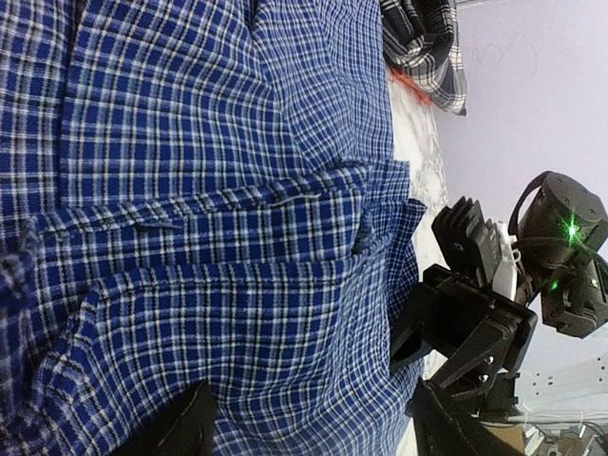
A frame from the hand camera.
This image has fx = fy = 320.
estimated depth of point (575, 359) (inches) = 21.5
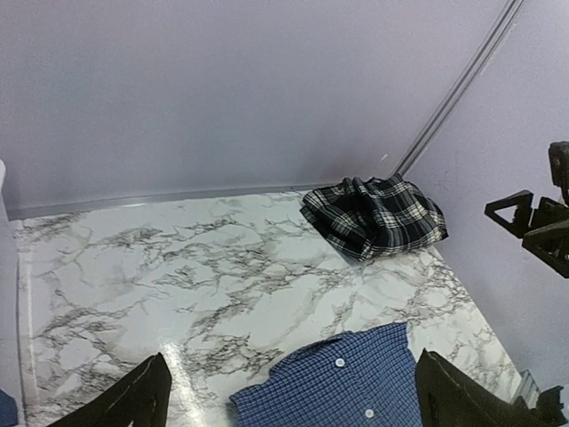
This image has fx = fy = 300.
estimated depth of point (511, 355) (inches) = 24.1
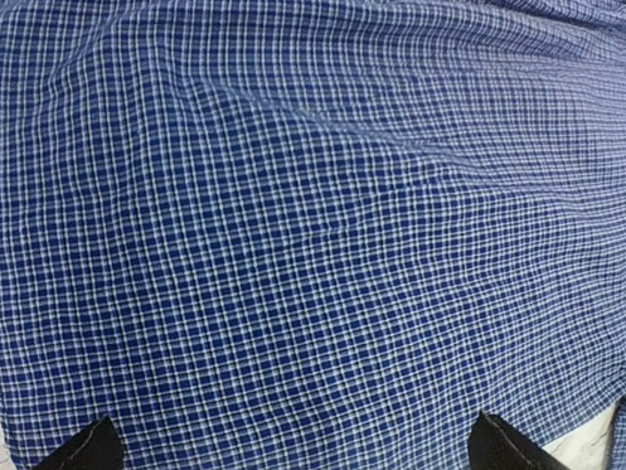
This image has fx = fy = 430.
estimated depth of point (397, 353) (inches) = 7.7
